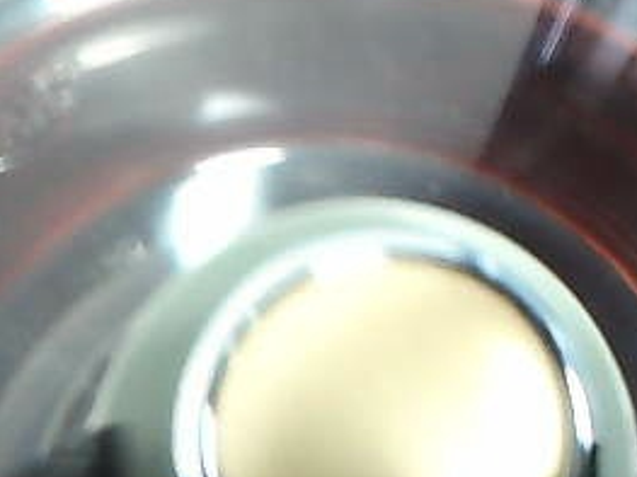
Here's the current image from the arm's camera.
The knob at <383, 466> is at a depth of 4.7 inches.
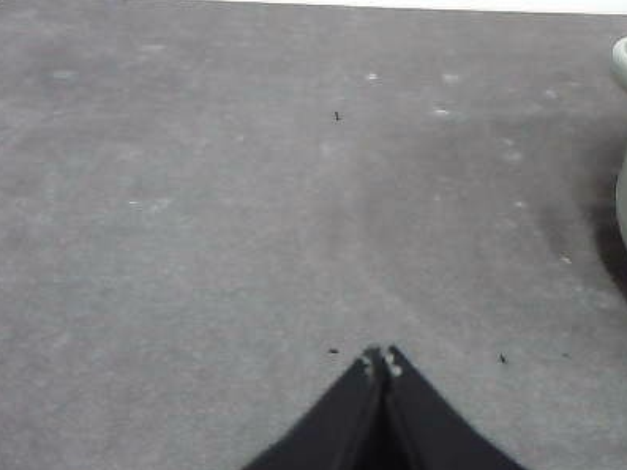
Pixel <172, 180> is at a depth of 17.0 inches.
